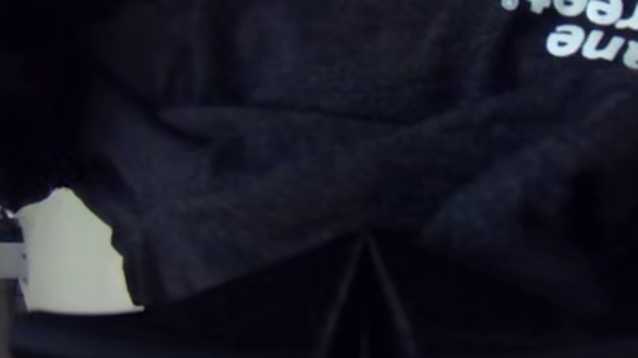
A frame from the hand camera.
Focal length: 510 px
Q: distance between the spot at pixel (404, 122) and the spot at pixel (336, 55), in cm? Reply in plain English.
Measured in 3D, the distance from the spot at pixel (404, 122) to the spot at pixel (336, 55) is 3 cm.
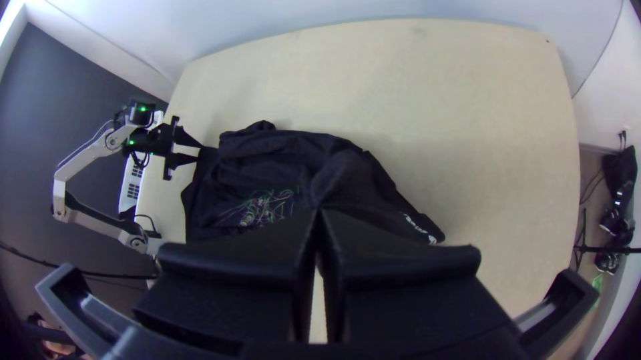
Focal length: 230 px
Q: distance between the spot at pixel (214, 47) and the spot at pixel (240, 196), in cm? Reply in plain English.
Measured in 3D, the distance from the spot at pixel (214, 47) to the spot at pixel (240, 196) is 62 cm.
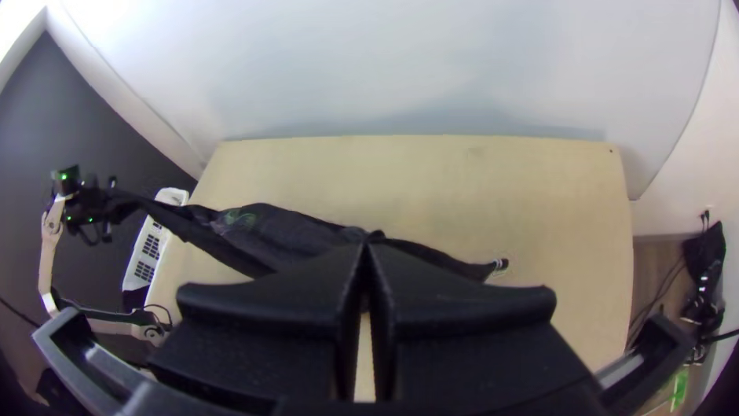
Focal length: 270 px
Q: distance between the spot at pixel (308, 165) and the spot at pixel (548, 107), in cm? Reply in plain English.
Measured in 3D, the distance from the spot at pixel (308, 165) to the spot at pixel (548, 107) is 56 cm.
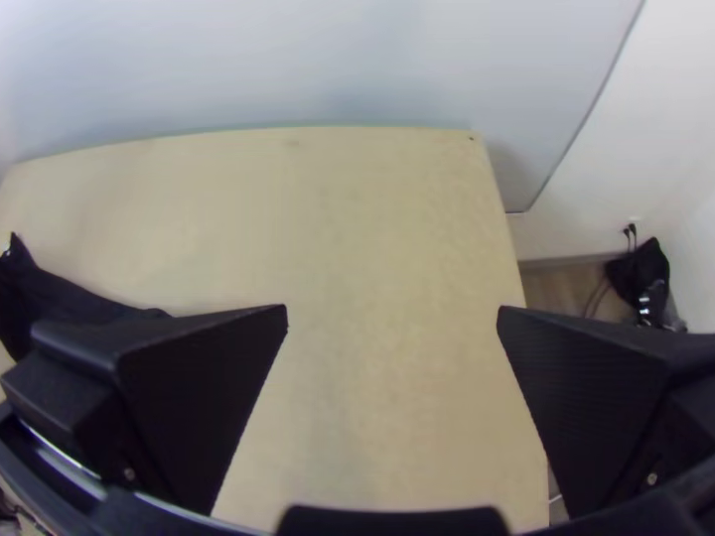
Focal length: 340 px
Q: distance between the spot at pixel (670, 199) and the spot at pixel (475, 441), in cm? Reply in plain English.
Measured in 3D, the distance from the spot at pixel (670, 199) to the spot at pixel (475, 441) is 120 cm.
